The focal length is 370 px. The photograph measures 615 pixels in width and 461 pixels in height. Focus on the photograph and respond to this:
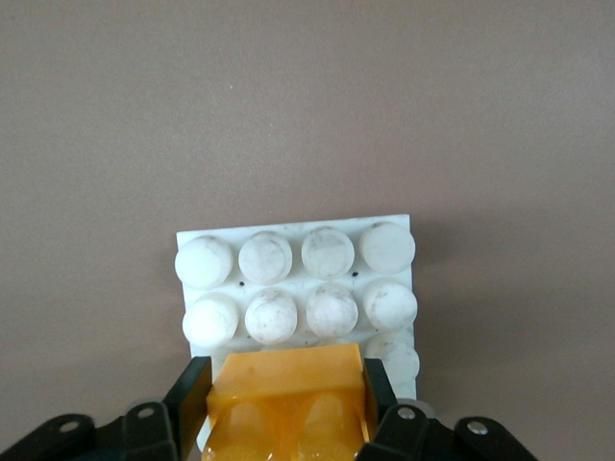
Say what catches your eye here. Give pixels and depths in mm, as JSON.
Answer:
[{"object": "yellow block", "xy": [289, 379], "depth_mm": 148}]

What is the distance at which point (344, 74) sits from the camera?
19.9 centimetres

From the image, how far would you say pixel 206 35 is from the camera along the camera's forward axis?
0.192 metres

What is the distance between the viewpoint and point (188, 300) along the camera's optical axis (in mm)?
204

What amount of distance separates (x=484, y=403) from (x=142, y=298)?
21.4 centimetres

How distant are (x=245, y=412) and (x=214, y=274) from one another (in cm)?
7.4

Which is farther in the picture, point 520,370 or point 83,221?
point 520,370

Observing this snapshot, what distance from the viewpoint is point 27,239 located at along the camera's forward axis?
0.200 metres

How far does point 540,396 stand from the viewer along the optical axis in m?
0.230

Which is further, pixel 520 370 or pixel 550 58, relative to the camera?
pixel 520 370

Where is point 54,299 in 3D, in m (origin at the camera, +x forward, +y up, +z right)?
(0.205, -0.036, -0.142)

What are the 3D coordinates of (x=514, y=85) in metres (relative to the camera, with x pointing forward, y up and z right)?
(0.205, 0.083, 0.113)

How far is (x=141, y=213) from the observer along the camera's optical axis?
0.202 metres

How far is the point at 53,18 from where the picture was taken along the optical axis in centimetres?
18.7

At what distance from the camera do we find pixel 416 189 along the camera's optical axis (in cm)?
20.9

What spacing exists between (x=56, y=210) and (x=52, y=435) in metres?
0.138

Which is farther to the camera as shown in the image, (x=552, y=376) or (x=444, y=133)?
(x=552, y=376)

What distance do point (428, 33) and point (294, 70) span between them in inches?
2.94
